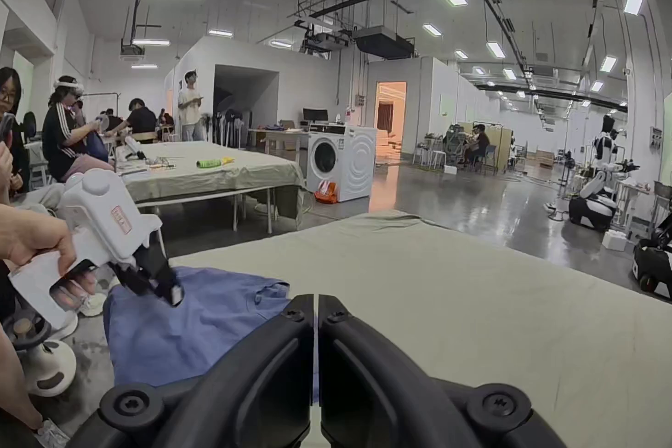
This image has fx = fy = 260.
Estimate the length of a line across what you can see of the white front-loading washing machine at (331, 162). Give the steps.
Actual span: about 79.3 cm
Edges: (307, 161), (374, 165)
Span in the image = sqrt((374 - 307)^2 + (165 - 161)^2) = 67 px
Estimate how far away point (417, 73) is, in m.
6.647
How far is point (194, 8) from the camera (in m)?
6.776
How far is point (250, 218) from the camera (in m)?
2.253
